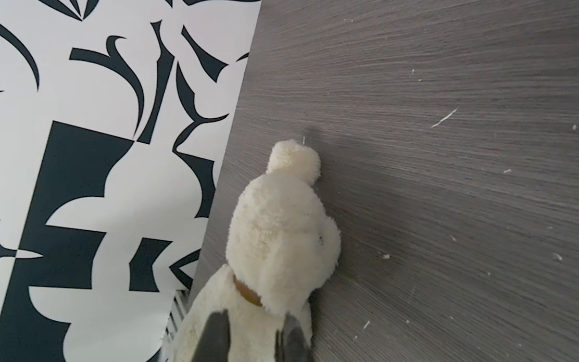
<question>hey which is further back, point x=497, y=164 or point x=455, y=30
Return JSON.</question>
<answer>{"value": "point x=455, y=30"}</answer>
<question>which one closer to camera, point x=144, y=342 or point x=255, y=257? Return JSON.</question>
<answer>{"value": "point x=255, y=257"}</answer>
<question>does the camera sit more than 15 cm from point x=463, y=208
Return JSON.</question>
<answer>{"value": true}</answer>
